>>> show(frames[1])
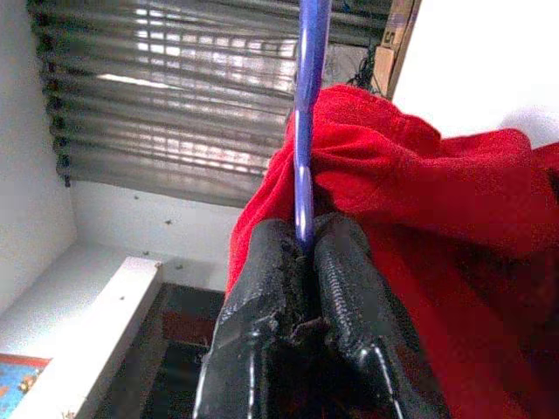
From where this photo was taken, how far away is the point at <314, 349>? 59 mm
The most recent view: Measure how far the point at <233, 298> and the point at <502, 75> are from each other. 295 mm
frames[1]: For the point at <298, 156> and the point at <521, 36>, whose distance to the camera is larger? the point at <521, 36>
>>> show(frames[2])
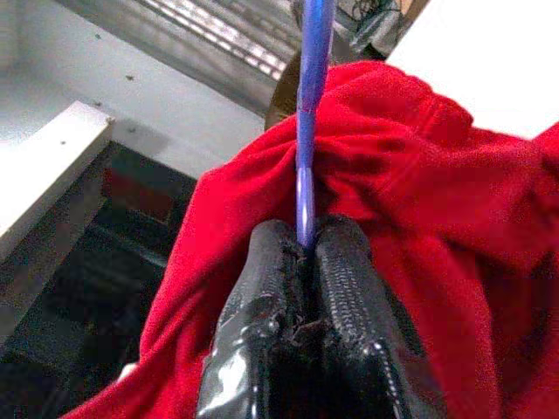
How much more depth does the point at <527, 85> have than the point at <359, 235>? 169 mm
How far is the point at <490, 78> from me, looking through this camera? 298 mm
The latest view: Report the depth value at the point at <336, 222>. 88 mm
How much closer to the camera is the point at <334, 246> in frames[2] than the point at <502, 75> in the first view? 193 mm
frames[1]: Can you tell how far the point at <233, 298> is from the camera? 65 mm
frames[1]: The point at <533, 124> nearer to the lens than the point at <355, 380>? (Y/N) N
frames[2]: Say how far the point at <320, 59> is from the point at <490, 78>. 283 mm
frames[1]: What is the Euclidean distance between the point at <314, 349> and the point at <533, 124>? 239 mm
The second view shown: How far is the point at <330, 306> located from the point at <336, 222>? 30 mm
